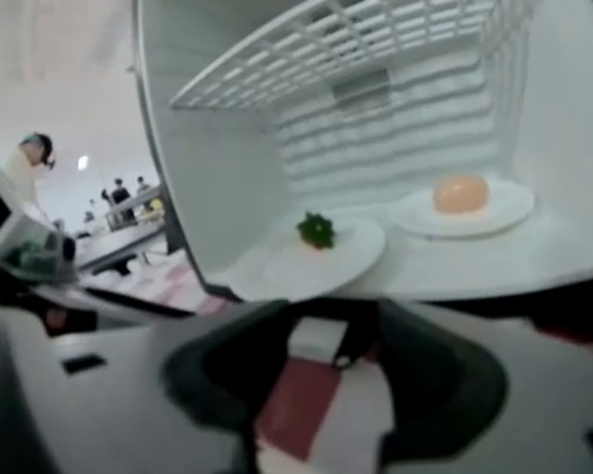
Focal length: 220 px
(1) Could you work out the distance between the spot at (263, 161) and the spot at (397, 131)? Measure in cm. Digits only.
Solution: 21.3
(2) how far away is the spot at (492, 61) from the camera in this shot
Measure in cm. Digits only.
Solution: 13.0
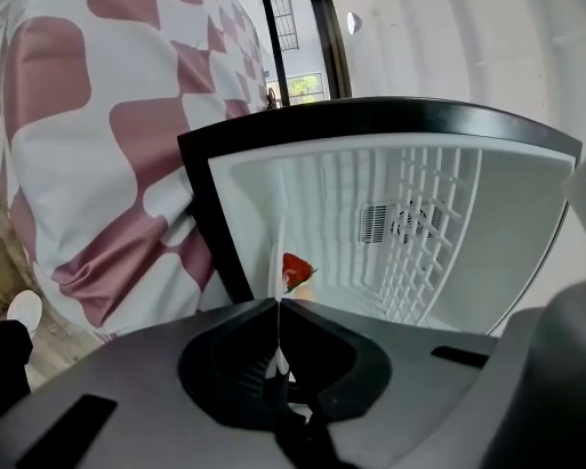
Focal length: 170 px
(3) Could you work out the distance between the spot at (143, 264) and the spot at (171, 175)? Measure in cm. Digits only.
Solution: 7.2
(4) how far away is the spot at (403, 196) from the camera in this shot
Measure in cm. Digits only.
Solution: 24.9
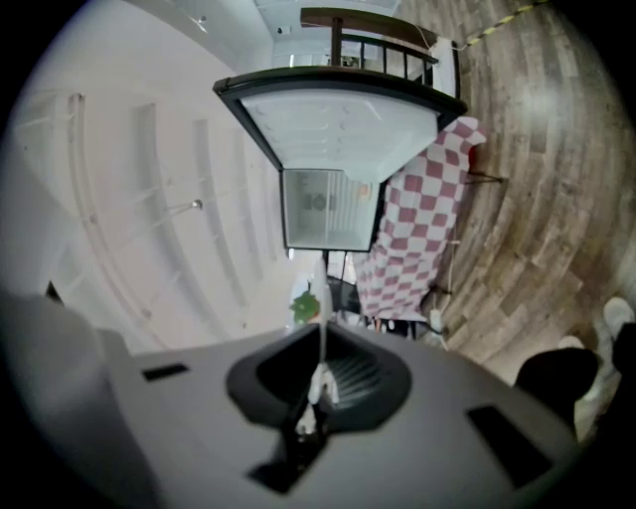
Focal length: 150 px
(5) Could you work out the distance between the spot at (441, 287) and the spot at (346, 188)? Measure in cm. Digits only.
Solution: 108.6
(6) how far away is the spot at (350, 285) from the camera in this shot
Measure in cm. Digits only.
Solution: 130.3
